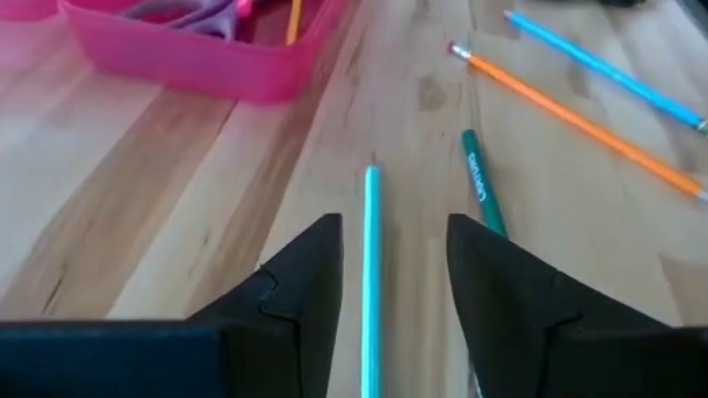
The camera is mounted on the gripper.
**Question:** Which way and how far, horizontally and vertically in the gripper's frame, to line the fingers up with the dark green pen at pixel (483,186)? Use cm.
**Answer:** Move 5.0 cm right and 3.1 cm down.

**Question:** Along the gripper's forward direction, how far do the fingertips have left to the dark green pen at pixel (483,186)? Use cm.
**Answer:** Roughly 10.5 cm.

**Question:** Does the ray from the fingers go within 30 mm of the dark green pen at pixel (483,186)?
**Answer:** No.

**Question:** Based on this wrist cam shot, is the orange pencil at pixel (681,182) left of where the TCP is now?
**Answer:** No.

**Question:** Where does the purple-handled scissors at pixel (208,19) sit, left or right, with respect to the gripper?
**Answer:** It's left for the purple-handled scissors at pixel (208,19).

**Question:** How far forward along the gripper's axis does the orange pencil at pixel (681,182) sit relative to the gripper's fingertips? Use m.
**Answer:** 0.131 m.

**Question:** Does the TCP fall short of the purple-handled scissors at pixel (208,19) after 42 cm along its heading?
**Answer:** No.

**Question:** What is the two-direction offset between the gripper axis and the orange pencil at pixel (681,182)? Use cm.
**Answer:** It's 17.0 cm right and 4.0 cm down.

